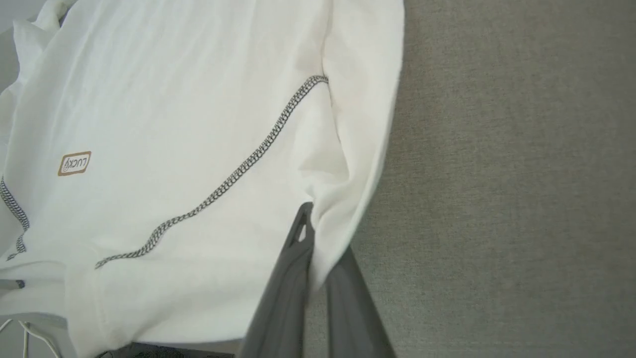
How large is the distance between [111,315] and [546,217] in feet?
0.902

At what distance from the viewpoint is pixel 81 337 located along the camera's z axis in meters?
0.158

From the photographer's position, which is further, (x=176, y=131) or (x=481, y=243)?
(x=176, y=131)

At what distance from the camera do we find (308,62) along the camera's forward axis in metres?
0.168

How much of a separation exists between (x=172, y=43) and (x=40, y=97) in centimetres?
17.4

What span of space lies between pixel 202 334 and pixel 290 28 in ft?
0.749

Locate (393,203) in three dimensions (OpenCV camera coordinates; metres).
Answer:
(0.048, 0.015, 0.149)

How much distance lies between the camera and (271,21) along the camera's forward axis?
20.6 cm

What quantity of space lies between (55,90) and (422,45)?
0.368 m

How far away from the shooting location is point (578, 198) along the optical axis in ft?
0.430

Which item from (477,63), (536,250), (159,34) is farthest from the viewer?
(159,34)

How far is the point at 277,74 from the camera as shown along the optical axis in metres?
0.187

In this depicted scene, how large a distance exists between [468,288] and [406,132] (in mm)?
98

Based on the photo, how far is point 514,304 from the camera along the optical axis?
0.128 meters

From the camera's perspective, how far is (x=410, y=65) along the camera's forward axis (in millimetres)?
170

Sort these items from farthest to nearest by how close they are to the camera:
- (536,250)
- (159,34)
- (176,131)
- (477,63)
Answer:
(159,34) > (176,131) > (477,63) > (536,250)

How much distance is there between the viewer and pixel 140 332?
0.155m

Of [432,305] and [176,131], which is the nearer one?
[432,305]

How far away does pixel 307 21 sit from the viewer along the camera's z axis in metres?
0.186

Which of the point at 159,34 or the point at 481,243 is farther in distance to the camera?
the point at 159,34

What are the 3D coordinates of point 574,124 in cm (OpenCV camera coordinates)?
(15.6, -3.2, 14.0)

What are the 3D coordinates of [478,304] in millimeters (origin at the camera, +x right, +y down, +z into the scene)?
(90, 69, 131)

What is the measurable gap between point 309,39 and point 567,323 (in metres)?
0.230
